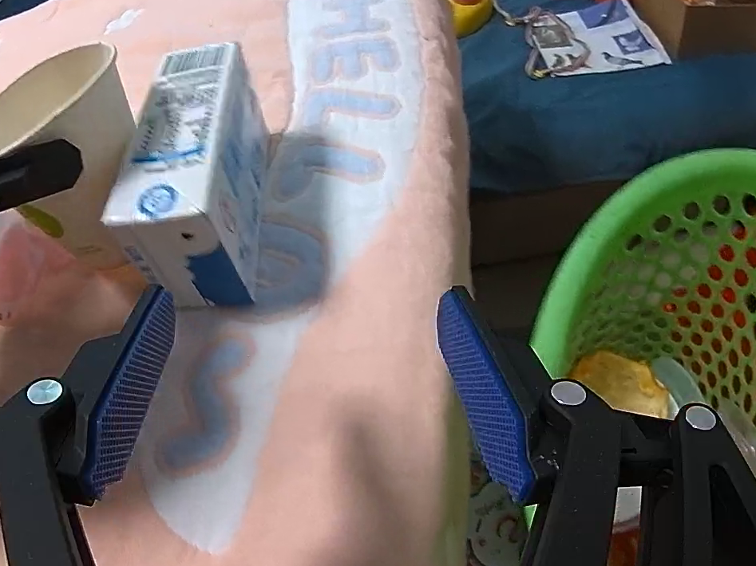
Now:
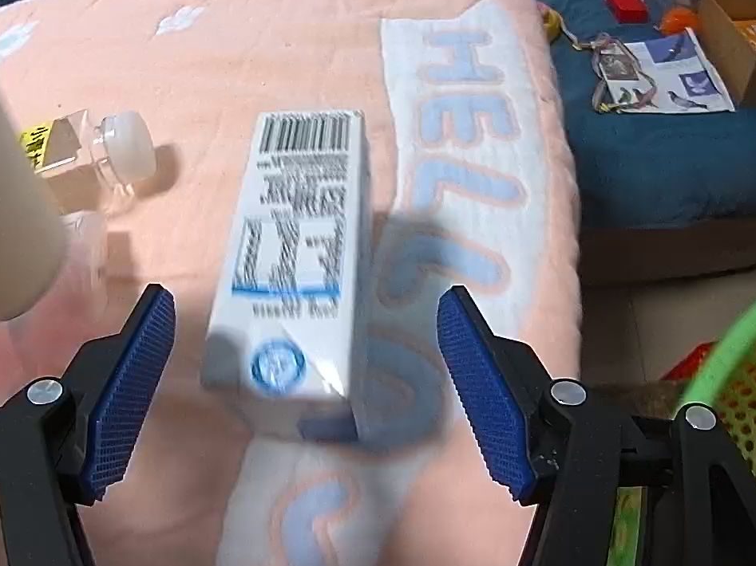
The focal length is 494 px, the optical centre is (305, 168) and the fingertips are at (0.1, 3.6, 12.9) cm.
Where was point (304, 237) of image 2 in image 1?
[185, 121]
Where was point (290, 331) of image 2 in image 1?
[168, 179]
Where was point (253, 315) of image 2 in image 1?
[144, 174]
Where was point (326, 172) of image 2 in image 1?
[205, 80]
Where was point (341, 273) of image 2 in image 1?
[207, 137]
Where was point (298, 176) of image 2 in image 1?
[184, 86]
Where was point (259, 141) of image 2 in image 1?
[160, 70]
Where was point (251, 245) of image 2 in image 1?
[148, 133]
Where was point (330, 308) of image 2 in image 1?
[198, 160]
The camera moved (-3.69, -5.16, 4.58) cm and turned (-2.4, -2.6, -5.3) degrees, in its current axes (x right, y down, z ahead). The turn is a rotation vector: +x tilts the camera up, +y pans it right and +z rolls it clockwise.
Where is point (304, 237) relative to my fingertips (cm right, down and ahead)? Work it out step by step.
In image 1: (185, 121)
Lens distortion: small
Corrected for the turn = (185, 121) rotated by (2.4, 2.6, 5.3) degrees = (214, 91)
Disparity in y = 91 − 237 = -146 px
Pixels from centre = 91 − 168 = -77 px
Depth = (focal length × move down − pixels from centre × move ahead) ÷ disparity = (494 × (-5.16) − (-77) × 4.58) ÷ (-146) = (-2549.04 − (-352.66)) ÷ (-146) = -2196.38 ÷ (-146) = 15.0 cm
Right of the camera = (x − centre x) × depth ÷ focal length = (304 − 305) × 15.0 ÷ 494 = 0.0 cm
Down from the camera = (y − centre y) × depth ÷ focal length = (237 − 168) × 15.0 ÷ 494 = 2.1 cm
From the fingertips = (right, down, depth) − fingertips = (0.0, 2.1, 15.0) − (0.1, 3.6, 12.9) = (-0.1, -1.5, 2.1) cm
Would the fingertips close on that exact spot? no
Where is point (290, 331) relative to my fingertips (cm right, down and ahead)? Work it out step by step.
In image 1: (168, 179)
Lens distortion: small
Corrected for the turn = (168, 179) rotated by (2.4, 2.6, 5.3) degrees = (192, 147)
Disparity in y = 147 − 331 = -184 px
Pixels from centre = 147 − 168 = -21 px
Depth = (focal length × move down − pixels from centre × move ahead) ÷ disparity = (494 × (-5.16) − (-21) × 4.58) ÷ (-184) = (-2549.04 − (-96.18)) ÷ (-184) = -2452.86 ÷ (-184) = 13.3 cm
Right of the camera ≈ -0.4 cm
Down from the camera ≈ 4.6 cm
From the fingertips = (right, down, depth) − fingertips = (-0.4, 4.6, 13.3) − (0.1, 3.6, 12.9) = (-0.5, 1.0, 0.4) cm
Would the fingertips close on that exact spot? yes
